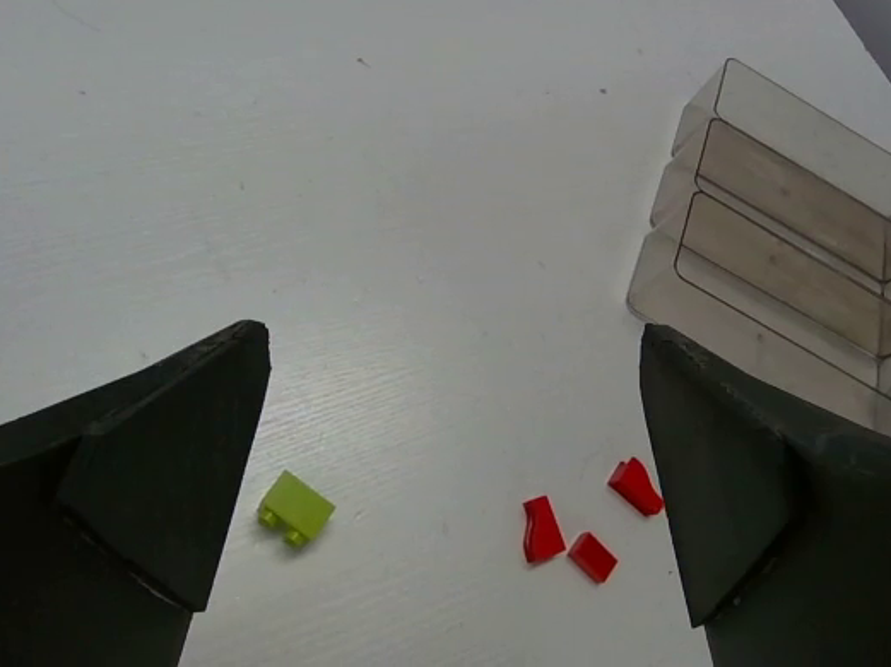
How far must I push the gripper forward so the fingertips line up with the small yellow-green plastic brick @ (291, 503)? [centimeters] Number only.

3.4

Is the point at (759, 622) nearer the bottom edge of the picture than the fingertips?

yes

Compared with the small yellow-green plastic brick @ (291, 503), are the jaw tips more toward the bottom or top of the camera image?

top

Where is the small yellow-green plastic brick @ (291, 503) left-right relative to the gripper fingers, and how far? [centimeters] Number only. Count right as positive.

-8.5

